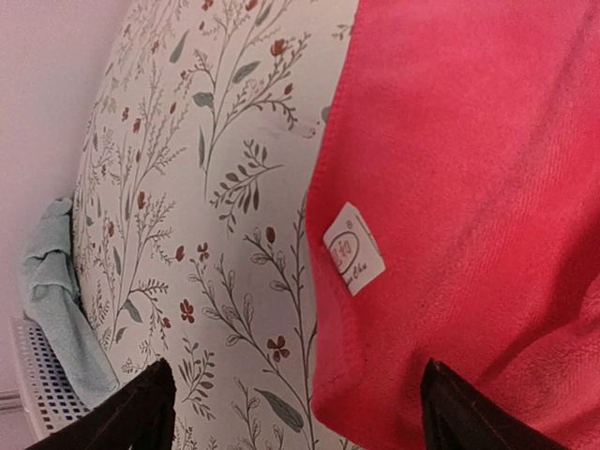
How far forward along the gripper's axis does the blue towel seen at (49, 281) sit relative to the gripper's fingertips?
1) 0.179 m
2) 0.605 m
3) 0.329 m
1
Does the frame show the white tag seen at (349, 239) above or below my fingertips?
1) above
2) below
1
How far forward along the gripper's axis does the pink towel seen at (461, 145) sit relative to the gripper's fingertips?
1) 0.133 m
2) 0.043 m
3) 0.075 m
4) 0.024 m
2
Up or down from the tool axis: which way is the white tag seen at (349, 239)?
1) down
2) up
2
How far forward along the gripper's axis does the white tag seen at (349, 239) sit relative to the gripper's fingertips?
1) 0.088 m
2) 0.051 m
2
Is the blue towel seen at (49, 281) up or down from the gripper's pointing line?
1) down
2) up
1
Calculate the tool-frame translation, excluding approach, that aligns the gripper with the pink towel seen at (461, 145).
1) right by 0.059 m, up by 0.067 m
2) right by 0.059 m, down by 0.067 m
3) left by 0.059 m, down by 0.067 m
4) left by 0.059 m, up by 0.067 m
1
